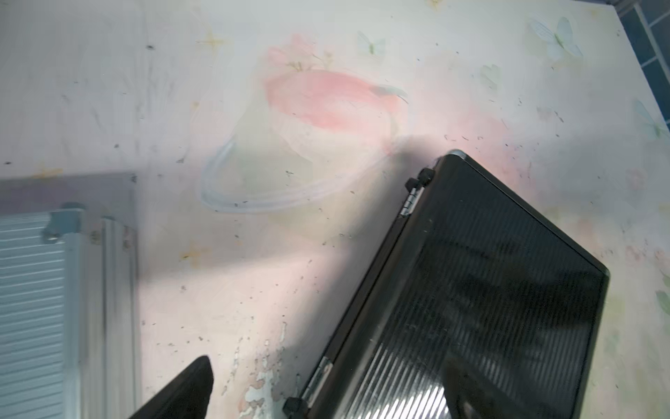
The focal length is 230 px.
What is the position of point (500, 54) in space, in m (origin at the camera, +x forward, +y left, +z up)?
(0.358, -0.259, 0.230)

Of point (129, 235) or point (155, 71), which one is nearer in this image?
point (129, 235)

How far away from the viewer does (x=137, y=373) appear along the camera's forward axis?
0.18 m

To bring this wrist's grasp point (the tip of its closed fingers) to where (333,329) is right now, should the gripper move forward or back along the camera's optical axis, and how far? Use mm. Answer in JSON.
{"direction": "forward", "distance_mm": 130}

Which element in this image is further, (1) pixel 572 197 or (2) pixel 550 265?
(1) pixel 572 197

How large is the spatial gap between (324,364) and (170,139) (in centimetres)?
23.2

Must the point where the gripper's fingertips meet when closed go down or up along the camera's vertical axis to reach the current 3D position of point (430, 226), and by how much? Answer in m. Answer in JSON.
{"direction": "up", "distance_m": 0.042}

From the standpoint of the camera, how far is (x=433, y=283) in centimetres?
18.6

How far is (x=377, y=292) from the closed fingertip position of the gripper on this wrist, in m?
0.10

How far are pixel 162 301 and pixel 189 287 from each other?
2.2cm

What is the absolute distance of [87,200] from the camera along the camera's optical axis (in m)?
0.20

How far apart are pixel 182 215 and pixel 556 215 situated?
458mm

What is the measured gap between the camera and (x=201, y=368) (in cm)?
8.1

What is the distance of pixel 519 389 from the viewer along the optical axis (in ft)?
0.61

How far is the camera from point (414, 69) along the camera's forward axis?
1.016 feet

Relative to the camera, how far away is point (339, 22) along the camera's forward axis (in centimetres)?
29.4

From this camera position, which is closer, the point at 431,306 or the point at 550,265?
the point at 431,306

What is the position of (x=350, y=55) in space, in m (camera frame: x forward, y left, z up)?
(0.289, -0.024, 0.184)

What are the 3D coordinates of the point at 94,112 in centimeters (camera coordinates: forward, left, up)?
(21.0, 21.2, 8.7)

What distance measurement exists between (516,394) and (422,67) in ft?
1.13

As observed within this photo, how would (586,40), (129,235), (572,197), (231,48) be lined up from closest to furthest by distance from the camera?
(129,235), (231,48), (572,197), (586,40)

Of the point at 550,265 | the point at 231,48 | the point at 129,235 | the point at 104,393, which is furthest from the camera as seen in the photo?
the point at 231,48

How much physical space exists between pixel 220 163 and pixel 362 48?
22.0 centimetres

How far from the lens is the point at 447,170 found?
0.699 ft

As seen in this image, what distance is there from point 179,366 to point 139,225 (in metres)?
0.12

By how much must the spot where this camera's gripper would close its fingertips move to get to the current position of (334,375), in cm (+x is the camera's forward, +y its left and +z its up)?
(7.5, -0.3, -5.8)

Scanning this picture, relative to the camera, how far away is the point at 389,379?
0.544ft
